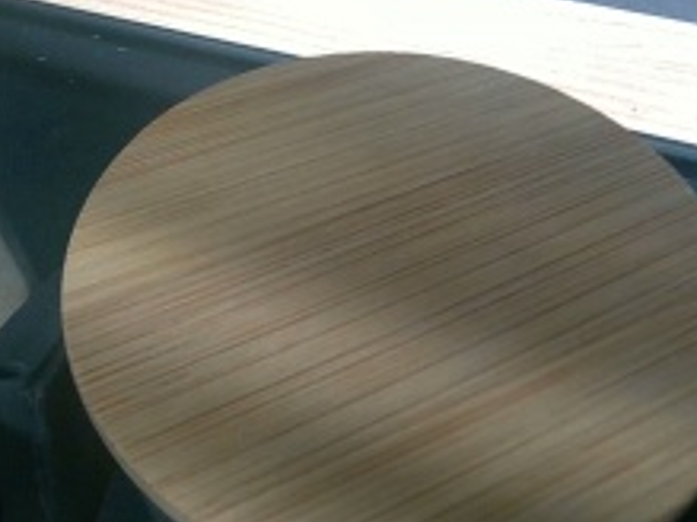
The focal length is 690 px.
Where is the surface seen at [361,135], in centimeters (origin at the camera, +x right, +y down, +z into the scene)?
(0.1, -1.5, 8.4)

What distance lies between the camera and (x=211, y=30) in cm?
25.8

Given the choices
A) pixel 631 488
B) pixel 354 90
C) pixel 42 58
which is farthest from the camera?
pixel 42 58

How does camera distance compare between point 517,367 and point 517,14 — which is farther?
point 517,14

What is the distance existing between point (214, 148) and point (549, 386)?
4.5 cm

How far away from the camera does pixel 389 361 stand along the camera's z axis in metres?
0.066

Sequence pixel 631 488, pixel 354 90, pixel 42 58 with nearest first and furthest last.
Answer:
pixel 631 488
pixel 354 90
pixel 42 58

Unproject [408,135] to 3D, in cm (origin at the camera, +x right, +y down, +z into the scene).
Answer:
(0.7, -1.5, 8.4)

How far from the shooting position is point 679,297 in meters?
0.072

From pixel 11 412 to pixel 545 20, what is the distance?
0.822 ft

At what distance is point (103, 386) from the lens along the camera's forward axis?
0.204ft

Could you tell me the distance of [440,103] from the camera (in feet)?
0.288

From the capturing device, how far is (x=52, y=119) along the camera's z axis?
0.677 feet

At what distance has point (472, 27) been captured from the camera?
263mm

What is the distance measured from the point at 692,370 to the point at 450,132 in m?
0.037

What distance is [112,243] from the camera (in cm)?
7.2

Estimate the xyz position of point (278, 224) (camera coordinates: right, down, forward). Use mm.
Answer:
(-8, -4, 75)

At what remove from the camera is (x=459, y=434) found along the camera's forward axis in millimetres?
61

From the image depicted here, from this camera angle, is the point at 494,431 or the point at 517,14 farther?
the point at 517,14

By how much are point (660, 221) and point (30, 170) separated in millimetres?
172

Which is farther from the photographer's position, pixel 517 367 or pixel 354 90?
pixel 354 90

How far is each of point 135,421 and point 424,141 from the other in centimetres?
4.6
